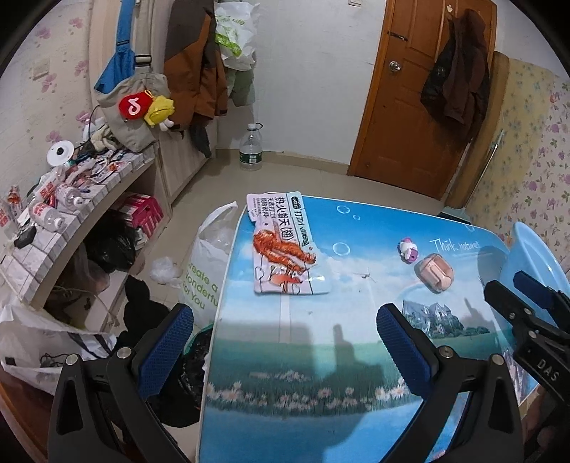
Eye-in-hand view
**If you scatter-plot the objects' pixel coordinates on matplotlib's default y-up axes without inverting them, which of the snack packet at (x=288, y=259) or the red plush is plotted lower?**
The red plush.

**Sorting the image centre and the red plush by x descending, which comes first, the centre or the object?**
The centre.

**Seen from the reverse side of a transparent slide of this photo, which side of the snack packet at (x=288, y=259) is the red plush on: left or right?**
Right.

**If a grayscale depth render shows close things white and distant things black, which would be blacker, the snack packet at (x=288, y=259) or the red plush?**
The red plush.

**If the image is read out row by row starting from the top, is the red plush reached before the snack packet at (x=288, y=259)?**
Yes.

